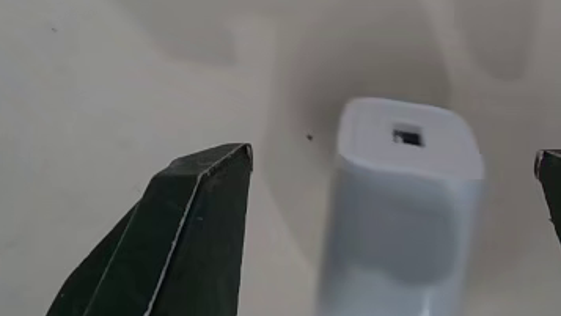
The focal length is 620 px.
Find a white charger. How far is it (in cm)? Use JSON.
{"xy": [393, 253], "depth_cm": 9.5}
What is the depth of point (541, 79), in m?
0.120
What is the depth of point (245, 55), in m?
0.121
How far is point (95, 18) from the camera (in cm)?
11.9
